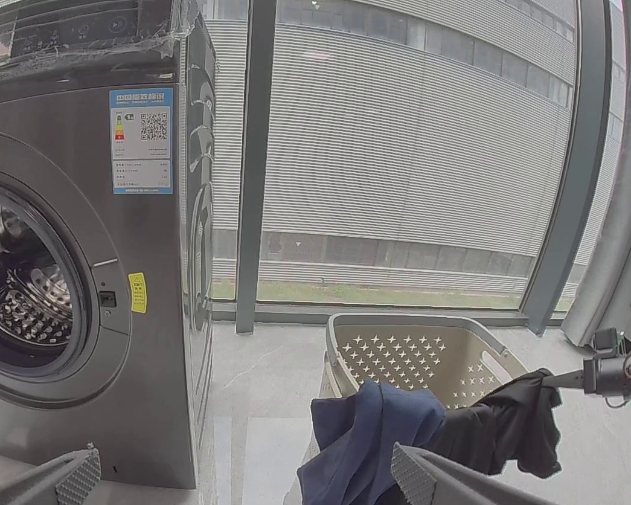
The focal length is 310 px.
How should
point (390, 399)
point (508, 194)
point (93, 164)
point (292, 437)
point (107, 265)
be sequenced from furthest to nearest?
1. point (508, 194)
2. point (292, 437)
3. point (390, 399)
4. point (107, 265)
5. point (93, 164)

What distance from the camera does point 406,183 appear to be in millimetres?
1244

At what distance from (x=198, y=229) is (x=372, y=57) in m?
0.98

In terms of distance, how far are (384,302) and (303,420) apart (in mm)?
759

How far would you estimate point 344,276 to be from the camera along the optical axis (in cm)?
132.3

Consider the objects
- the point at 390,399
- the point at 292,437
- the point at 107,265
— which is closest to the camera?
the point at 107,265

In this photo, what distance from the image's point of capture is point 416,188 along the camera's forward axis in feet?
4.14

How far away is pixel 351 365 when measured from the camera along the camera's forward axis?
681 mm

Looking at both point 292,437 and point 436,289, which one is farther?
point 436,289

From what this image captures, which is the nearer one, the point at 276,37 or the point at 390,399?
the point at 390,399

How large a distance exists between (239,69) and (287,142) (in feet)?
0.96

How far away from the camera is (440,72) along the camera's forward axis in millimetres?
1123

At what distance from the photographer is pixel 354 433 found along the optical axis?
0.40 metres

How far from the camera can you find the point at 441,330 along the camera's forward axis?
704 millimetres

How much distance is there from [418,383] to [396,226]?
0.70 m

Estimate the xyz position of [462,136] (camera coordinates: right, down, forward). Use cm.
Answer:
(60.4, -46.7, 123.2)

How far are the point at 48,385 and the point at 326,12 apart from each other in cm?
130.0

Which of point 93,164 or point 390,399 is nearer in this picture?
point 93,164

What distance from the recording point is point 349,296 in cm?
136.4

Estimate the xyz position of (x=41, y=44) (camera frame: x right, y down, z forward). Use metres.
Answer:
(-0.262, -0.232, 0.215)

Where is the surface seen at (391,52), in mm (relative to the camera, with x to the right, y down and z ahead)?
(300, -717, 1059)

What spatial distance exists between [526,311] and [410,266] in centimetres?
82.0

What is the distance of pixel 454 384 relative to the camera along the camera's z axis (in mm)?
714
